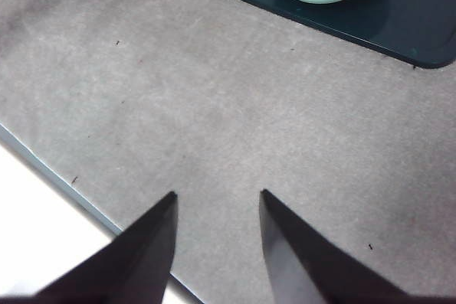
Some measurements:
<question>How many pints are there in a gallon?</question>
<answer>There are 8 pints in a gallon.</answer>
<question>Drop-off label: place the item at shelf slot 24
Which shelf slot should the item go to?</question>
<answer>It should go to shelf slot 24.</answer>
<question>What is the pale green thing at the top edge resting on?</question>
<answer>The dark tray-like object</answer>
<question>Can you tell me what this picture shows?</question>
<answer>A gripper's two dark fingers reach over a mottled grey surface with a few small dark specks, with part of a dark tray-like object holding something pale green at the top right.</answer>
<question>do i go right to grab the tray seen at (418, 21)?</question>
<answer>Yes</answer>
<question>For this image, determine the depth of the tray seen at (418, 21). In inches, please.</question>
<answer>~11.7 in</answer>
